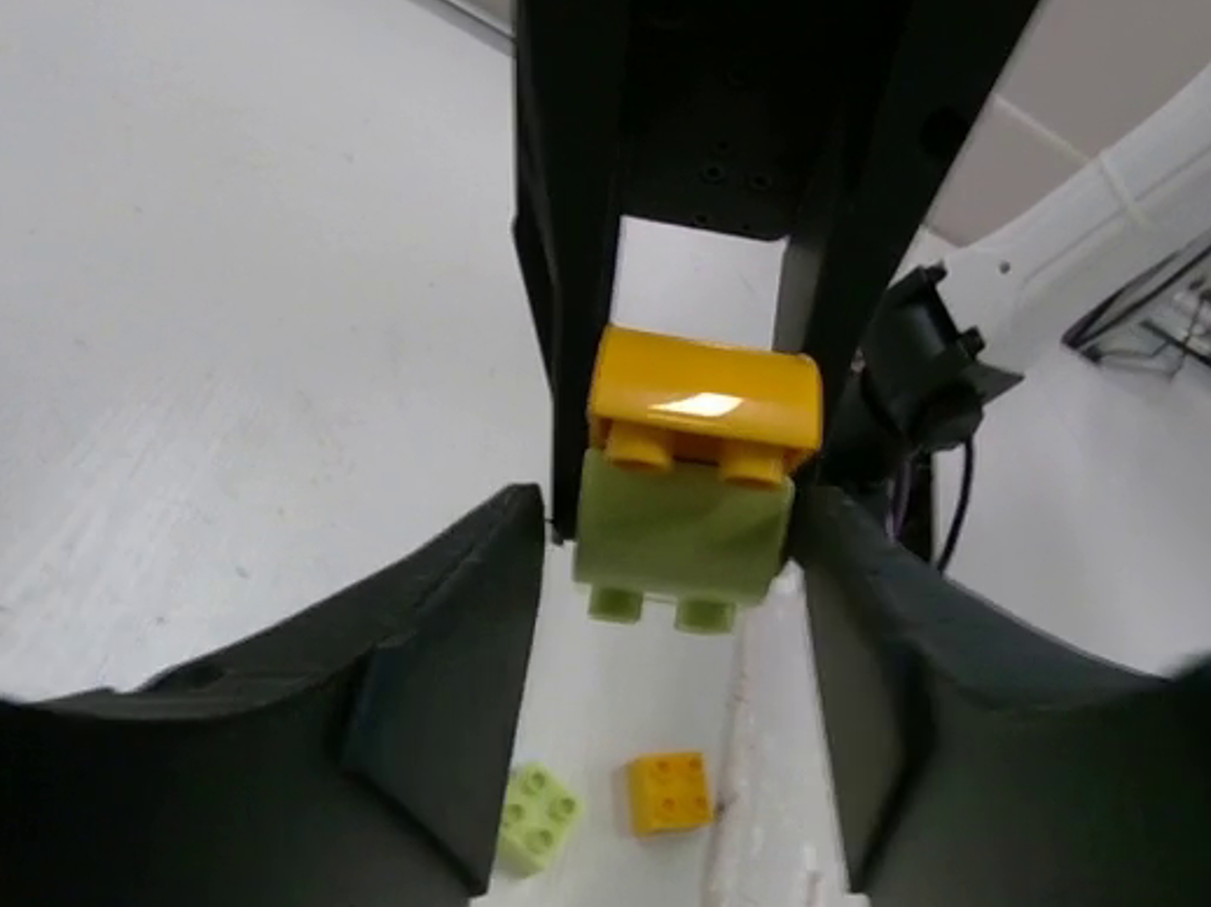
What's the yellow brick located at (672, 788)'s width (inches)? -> 1.4 in
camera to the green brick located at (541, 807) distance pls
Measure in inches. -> 14.7 in
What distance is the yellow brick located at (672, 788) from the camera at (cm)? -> 40.8 cm
